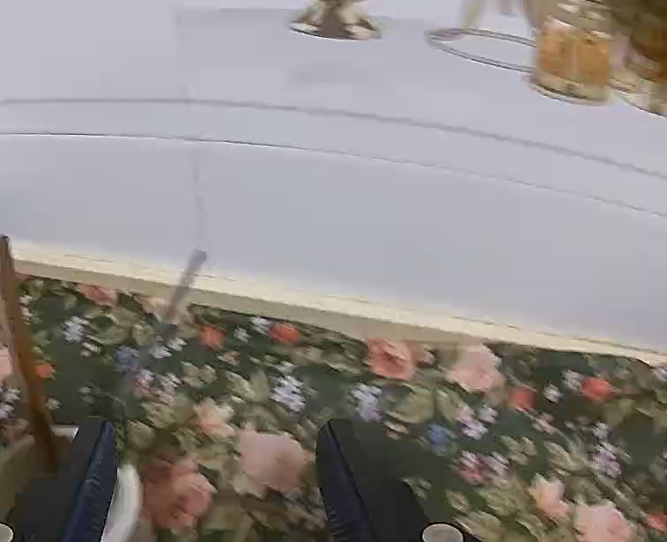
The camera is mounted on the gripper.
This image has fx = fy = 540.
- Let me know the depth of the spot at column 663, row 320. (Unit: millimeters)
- Roughly 395 millimeters
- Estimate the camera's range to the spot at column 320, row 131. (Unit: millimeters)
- Roughly 350 millimeters
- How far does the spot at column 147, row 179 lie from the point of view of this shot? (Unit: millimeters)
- Roughly 394 millimeters
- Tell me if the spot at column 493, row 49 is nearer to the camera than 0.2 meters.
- No
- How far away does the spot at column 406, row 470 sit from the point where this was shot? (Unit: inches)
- Roughly 14.8 inches
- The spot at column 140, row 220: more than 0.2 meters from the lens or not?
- Yes
